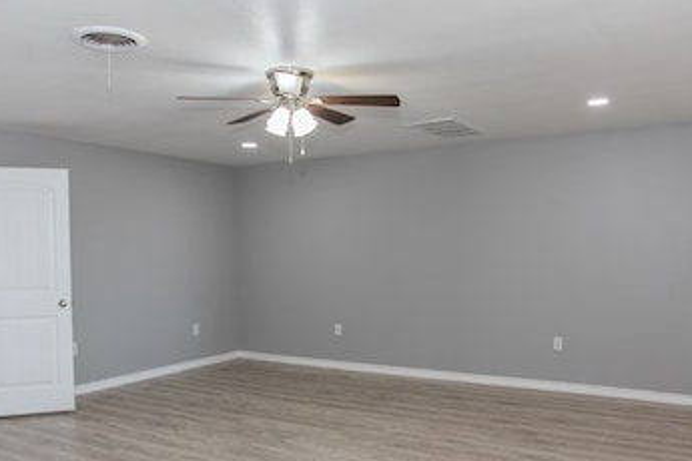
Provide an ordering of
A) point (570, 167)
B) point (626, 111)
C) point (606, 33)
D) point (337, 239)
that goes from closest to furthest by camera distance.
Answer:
point (606, 33) → point (626, 111) → point (570, 167) → point (337, 239)

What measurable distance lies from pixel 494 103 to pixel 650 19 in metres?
1.61

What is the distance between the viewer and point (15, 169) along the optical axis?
507 cm

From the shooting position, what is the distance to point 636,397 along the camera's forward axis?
5257 mm

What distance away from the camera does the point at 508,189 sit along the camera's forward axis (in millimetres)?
5917

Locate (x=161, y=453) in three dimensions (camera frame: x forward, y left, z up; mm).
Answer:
(4031, 1244, -1513)

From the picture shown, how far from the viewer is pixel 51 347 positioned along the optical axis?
5133mm

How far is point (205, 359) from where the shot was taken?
23.3 ft

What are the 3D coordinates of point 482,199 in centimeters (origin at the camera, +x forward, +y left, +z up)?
(605, -133, 29)

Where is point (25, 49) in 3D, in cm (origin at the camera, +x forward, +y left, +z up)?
(320, 163, 91)

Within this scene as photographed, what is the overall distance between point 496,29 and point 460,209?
3.29 metres

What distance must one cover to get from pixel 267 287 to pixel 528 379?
3.23 m

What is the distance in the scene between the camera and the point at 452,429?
4.52m

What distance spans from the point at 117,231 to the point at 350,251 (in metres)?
2.43

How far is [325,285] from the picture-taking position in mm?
6978

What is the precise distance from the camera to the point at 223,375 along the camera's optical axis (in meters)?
6.51

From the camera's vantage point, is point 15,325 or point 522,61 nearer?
point 522,61

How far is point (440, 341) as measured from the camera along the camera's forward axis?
623 cm

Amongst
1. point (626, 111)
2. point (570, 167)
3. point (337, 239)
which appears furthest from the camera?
point (337, 239)

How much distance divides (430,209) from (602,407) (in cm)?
248

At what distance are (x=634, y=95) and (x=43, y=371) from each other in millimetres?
5027

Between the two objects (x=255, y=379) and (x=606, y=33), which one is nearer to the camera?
(x=606, y=33)

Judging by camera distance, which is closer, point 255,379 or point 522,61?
point 522,61
